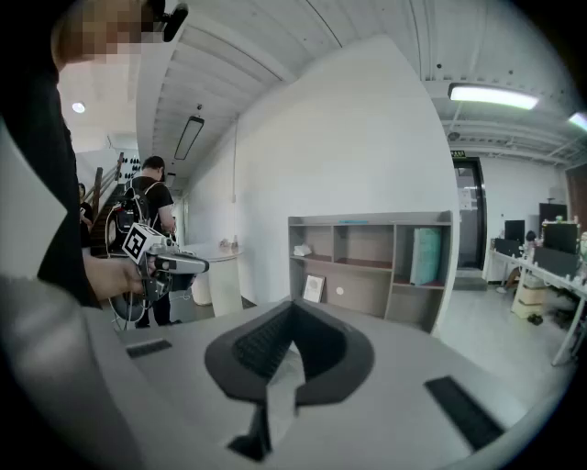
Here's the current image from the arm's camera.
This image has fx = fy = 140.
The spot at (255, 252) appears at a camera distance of 4.6ft.
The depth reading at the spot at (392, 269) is 1.8ft.
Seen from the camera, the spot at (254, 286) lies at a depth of 4.7ft.
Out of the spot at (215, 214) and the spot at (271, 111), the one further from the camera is the spot at (215, 214).
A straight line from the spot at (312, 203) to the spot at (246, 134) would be 4.4ft long.
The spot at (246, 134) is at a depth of 4.7ft.
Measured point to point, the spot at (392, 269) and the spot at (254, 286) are 4.4ft apart.
